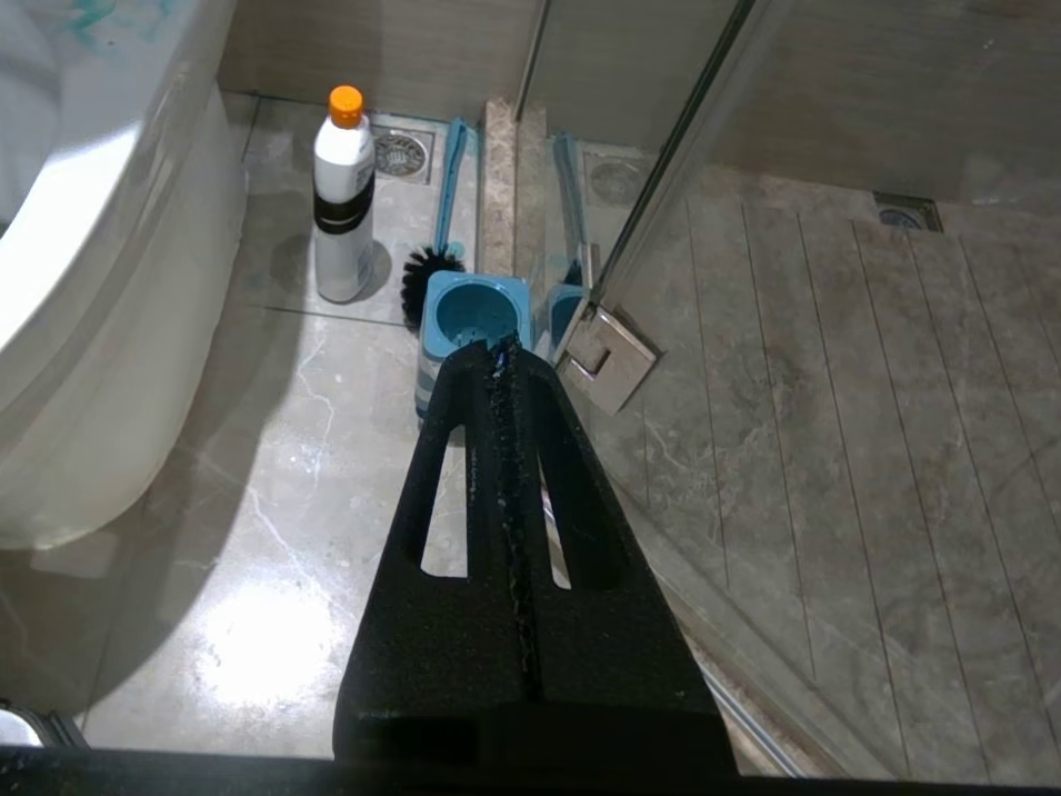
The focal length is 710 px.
Q1. Imagine sliding the blue-grey brush holder at column 471, row 318 to where the cleaner at column 344, row 189 is: how far left/right, up/down and forward/back does it go, by the camera's axes? No need to be exact.
A1. left: 129 mm, up: 130 mm, back: 7 mm

Q2. Is the cleaner narrow enough for the jaws at an opening of 100 mm? Write 1 for yes and 0 for no.
A2. 1

